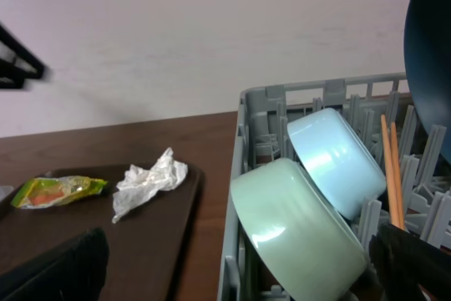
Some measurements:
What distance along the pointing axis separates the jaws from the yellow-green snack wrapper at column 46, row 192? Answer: 10.5in
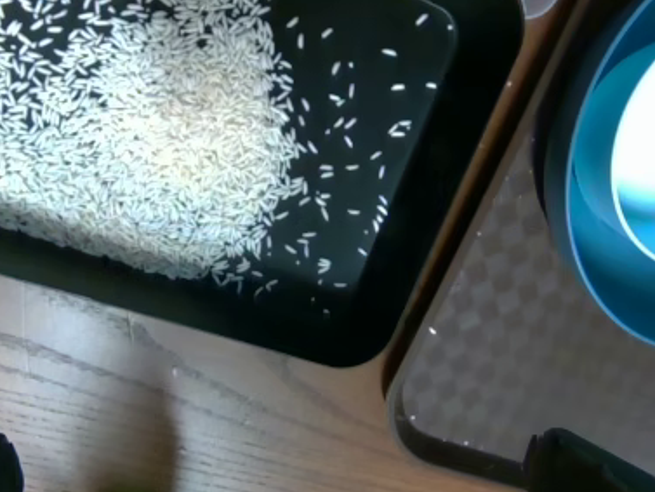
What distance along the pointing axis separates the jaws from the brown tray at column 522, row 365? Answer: 8.0in
